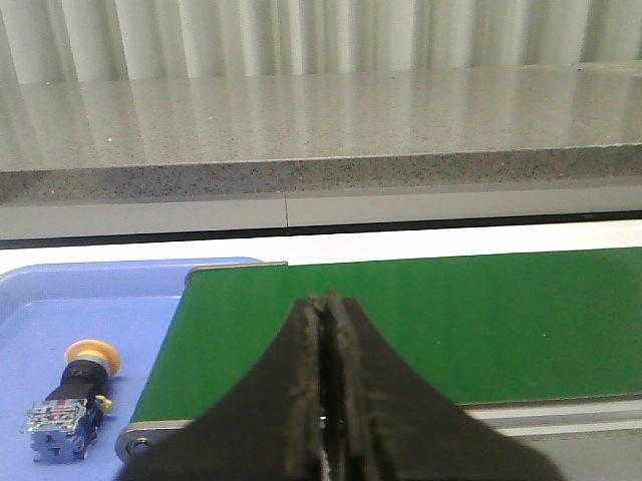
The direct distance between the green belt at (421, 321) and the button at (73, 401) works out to 22.4 cm.
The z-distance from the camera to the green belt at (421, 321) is 31.3 cm.
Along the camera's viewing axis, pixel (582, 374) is 26.5 cm out.
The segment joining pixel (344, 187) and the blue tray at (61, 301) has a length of 30.6 cm.
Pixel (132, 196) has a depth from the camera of 55.5 cm.
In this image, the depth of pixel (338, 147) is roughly 57.4 cm.
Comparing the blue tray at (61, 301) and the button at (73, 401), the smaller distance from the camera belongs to the button.
